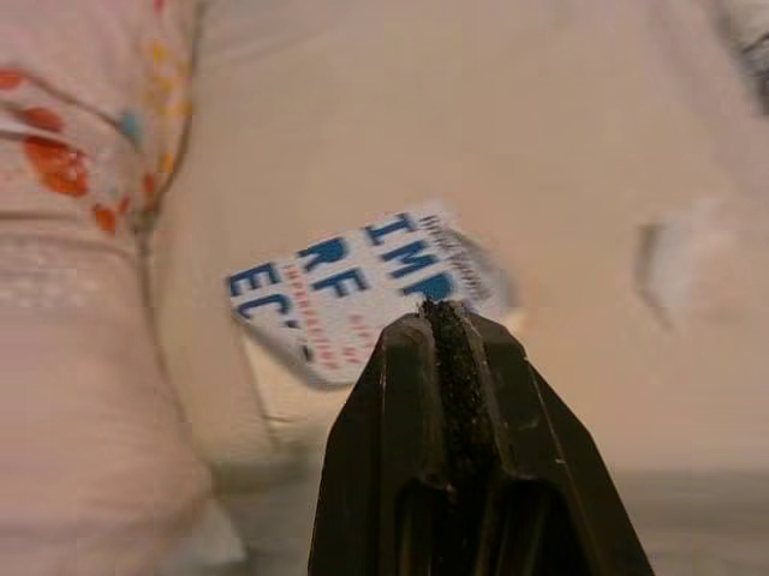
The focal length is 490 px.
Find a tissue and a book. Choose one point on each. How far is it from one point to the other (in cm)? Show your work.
Tissue: pixel (673, 247), depth ≈ 37.5 cm
Book: pixel (361, 288), depth ≈ 36.4 cm
Offset across the image ≈ 24.3 cm
Depth offset = 37.5 − 36.4 = 1.1 cm
Straight-line distance = √(offset across the image² + depth offset²) = √(24.3² + 1.1²) = 24.3 cm
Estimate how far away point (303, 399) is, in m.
0.329
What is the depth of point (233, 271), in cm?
38.9
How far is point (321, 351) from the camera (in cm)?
33.1
